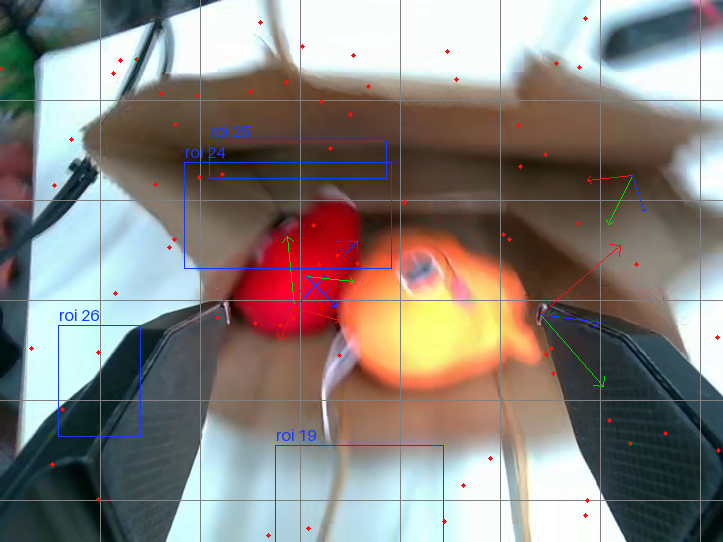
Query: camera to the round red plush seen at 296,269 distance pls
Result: ~0.215 metres
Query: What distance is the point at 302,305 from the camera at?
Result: ~0.214 metres
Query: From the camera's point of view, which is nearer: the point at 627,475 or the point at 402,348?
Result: the point at 627,475
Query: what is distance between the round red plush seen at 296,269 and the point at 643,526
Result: ~0.170 metres
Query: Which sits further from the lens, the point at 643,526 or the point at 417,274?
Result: the point at 417,274
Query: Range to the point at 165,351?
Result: ~0.069 metres
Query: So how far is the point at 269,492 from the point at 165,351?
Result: ~0.164 metres
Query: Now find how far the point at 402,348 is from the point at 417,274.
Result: ~0.034 metres
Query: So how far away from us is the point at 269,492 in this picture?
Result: ~0.205 metres
